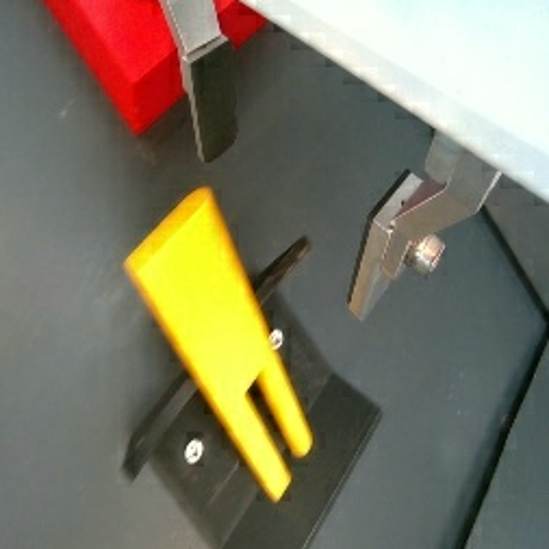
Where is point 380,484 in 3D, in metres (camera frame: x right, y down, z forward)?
(0.081, 0.120, 0.258)

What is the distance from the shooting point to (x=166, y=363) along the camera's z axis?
218 mm

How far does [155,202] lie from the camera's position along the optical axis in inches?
9.09

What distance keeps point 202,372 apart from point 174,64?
0.15 meters

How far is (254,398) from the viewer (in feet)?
0.74

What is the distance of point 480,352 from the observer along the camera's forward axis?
0.31 metres

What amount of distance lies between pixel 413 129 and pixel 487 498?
249mm

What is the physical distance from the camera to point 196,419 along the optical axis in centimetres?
21.2

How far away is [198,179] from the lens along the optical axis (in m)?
0.24

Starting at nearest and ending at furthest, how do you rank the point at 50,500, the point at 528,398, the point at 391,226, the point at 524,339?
the point at 391,226, the point at 50,500, the point at 528,398, the point at 524,339

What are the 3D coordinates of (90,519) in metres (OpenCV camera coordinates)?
(-0.107, 0.106, 0.191)

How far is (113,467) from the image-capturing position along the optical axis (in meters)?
0.20

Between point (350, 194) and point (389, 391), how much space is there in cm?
12.6

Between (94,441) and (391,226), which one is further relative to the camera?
(94,441)

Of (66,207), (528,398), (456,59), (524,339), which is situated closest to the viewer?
(456,59)

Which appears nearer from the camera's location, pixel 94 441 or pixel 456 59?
pixel 456 59

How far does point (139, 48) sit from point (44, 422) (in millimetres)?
171

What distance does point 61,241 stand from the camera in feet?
0.68

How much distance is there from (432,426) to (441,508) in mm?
48

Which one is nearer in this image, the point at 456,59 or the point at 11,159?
the point at 456,59

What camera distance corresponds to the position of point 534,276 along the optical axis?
33.3cm

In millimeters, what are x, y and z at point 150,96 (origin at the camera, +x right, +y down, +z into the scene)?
(-79, -85, 213)

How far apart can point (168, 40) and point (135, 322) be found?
0.13 metres
